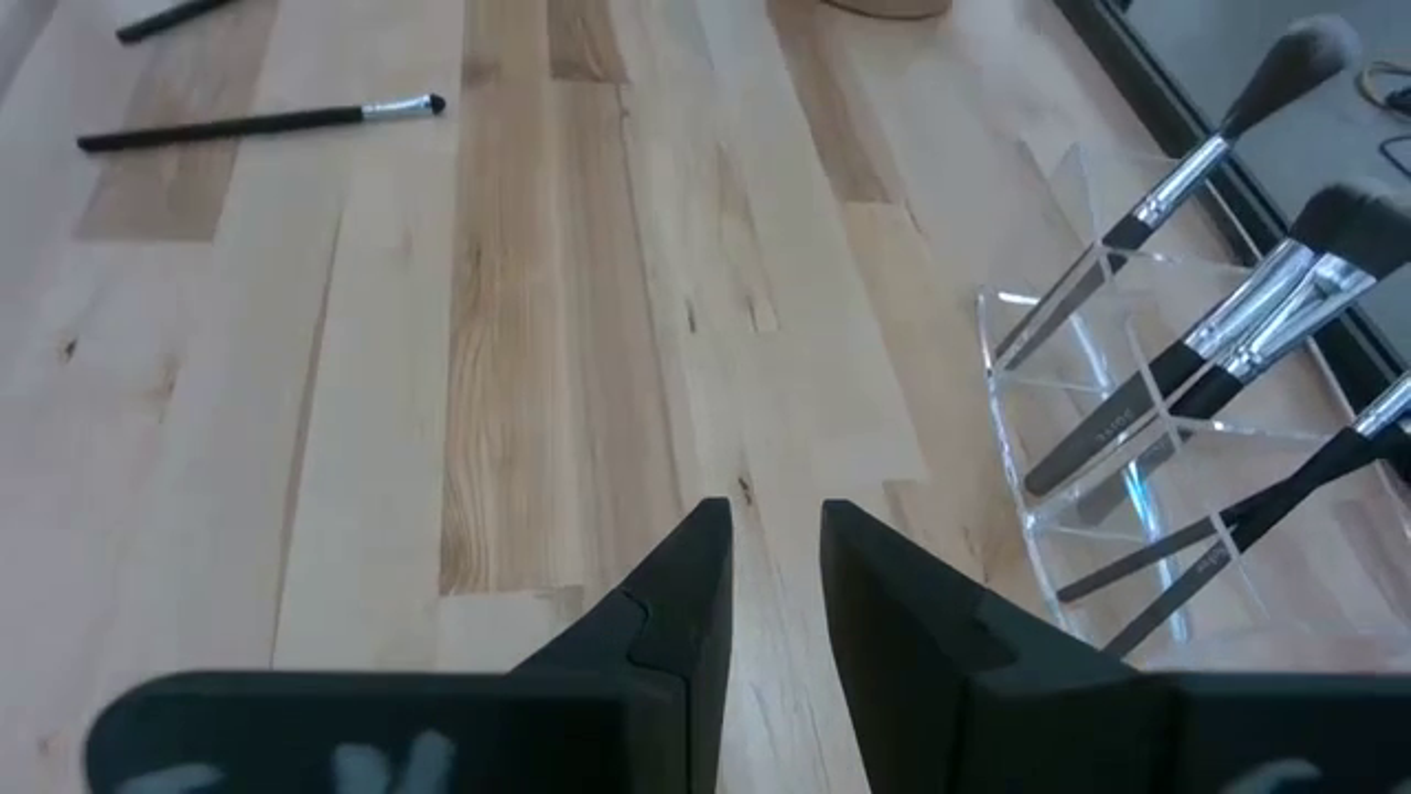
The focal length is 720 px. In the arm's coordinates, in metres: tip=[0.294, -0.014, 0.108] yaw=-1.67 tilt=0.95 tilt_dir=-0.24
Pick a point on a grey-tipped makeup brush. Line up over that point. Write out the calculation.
Grey-tipped makeup brush: at (1315, 47)
Where the gripper would land: (661, 690)
Gap right in the picture ≈ 0.191 m
Gap up in the picture ≈ 0.180 m
Picture right, in the arm's axes = (cos(yaw), sin(yaw)) = (cos(-1.67), sin(-1.67)) = (-0.099, -0.995)
Picture up, in the arm's axes = (-sin(yaw), cos(yaw)) = (0.995, -0.099)
Move = gap right × picture right + gap up × picture up = 0.191 × (-0.099, -0.995) + 0.180 × (0.995, -0.099) = (0.160, -0.208) m
Target = tip + move = (0.294, -0.014) + (0.160, -0.208) = (0.454, -0.222) m
Length of the move = √(0.160² + (-0.208)²) = 0.262 m
Lined up before moving (within 0.02 m)? 0.262 ≥ 0.02, so no
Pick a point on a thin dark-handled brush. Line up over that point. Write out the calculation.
Thin dark-handled brush: at (408, 109)
Where the gripper would land: (661, 690)
Gap right in the picture ≈ -0.126 m
Gap up in the picture ≈ 0.247 m
Picture right, in the arm's axes = (cos(yaw), sin(yaw)) = (cos(-1.67), sin(-1.67)) = (-0.099, -0.995)
Picture up, in the arm's axes = (-sin(yaw), cos(yaw)) = (0.995, -0.099)
Move = gap right × picture right + gap up × picture up = -0.126 × (-0.099, -0.995) + 0.247 × (0.995, -0.099) = (0.258, 0.101) m
Target = tip + move = (0.294, -0.014) + (0.258, 0.101) = (0.552, 0.087) m
Length of the move = √(0.258² + 0.101²) = 0.277 m
Lined up before moving (within 0.02 m)? 0.277 ≥ 0.02, so no
